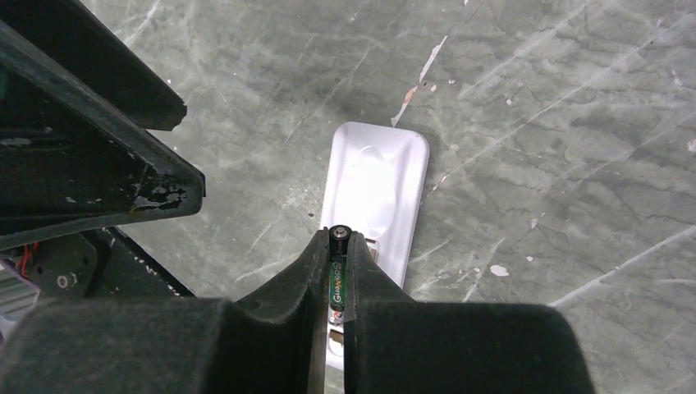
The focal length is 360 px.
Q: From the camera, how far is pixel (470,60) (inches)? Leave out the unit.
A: 6.8
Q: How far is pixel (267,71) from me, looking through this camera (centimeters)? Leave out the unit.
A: 21.0
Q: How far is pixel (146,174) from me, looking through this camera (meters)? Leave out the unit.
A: 0.092
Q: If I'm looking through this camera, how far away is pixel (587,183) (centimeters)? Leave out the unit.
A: 16.0
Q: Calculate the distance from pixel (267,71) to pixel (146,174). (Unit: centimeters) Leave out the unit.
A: 13.6
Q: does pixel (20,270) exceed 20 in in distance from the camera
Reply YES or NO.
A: NO
